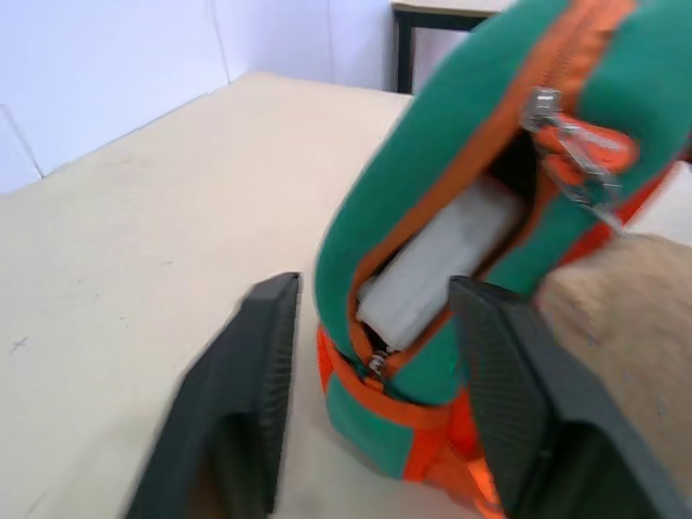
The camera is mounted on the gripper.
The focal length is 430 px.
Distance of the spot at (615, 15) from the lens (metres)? Approximately 0.098 m.
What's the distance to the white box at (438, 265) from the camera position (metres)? Approximately 0.123 m.
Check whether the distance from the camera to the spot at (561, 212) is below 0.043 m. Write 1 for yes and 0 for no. 0
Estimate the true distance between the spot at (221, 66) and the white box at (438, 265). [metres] Approximately 0.685 m.
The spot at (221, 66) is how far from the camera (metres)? Approximately 0.686 m.
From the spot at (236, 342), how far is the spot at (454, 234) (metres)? Approximately 0.072 m.
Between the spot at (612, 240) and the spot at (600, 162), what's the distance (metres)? Approximately 0.023 m.
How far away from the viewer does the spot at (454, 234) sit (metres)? Approximately 0.120 m.
